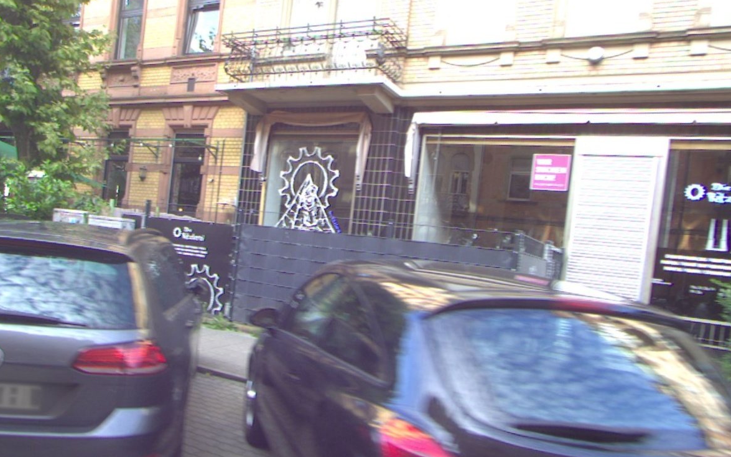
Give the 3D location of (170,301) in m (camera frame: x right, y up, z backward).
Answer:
(-1.19, -0.42, -3.62)

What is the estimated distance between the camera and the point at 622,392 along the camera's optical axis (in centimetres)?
235

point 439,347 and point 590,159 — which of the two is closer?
point 439,347

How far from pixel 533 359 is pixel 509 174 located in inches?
535

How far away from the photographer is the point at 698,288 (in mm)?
9998

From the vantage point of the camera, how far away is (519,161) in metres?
16.8

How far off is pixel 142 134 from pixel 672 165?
1145cm

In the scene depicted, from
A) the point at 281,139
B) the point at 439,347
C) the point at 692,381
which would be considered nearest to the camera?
the point at 439,347

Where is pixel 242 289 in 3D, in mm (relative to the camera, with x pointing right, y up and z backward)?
(-1841, -864, -8985)

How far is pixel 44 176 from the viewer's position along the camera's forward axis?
408 inches

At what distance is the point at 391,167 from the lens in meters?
12.0

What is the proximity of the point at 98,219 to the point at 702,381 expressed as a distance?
30.5 ft

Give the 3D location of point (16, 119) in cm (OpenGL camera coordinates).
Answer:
(-712, 217, -1201)

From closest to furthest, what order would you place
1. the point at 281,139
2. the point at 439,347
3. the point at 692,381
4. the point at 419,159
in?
the point at 439,347 → the point at 692,381 → the point at 419,159 → the point at 281,139

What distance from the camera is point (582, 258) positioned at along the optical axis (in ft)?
34.9

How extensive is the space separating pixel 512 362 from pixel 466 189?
1365 centimetres

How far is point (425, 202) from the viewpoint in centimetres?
1222

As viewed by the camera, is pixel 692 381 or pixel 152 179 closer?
pixel 692 381

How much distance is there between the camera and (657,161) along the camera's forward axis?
10.3 m

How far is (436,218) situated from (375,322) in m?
10.6

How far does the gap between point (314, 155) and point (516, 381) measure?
42.6ft

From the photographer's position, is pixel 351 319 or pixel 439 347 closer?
pixel 439 347

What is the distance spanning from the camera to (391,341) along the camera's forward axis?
223cm
